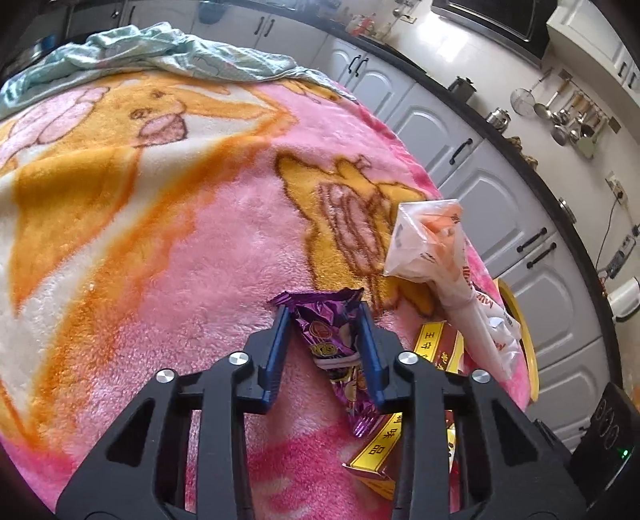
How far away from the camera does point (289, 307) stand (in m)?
0.119

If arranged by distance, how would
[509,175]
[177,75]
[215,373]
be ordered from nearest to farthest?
1. [215,373]
2. [177,75]
3. [509,175]

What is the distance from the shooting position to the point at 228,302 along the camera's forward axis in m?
0.121

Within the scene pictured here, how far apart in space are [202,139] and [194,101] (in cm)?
9.5

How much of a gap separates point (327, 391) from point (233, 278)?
80mm

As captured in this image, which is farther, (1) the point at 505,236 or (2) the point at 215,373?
(1) the point at 505,236

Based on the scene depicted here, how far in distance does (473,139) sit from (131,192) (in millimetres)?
940

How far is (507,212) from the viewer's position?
2.068ft

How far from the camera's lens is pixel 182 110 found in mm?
194

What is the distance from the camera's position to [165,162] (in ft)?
0.460

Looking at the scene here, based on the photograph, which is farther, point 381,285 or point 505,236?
point 505,236

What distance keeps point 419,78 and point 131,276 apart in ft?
3.689

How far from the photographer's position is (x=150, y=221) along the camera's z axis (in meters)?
0.121

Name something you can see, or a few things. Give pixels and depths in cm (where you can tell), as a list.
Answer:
- crumpled pale-green cloth [160, 52]
- purple snack wrapper [332, 336]: 11.3 cm
- bench [160, 240]: 11.9 cm

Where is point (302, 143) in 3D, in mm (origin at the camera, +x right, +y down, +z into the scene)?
(-18, -116, 239)

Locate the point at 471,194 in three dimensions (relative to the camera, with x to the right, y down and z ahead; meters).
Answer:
(0.532, -0.212, 0.730)

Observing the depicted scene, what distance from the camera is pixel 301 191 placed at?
0.655 ft

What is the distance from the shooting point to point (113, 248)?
0.101 m
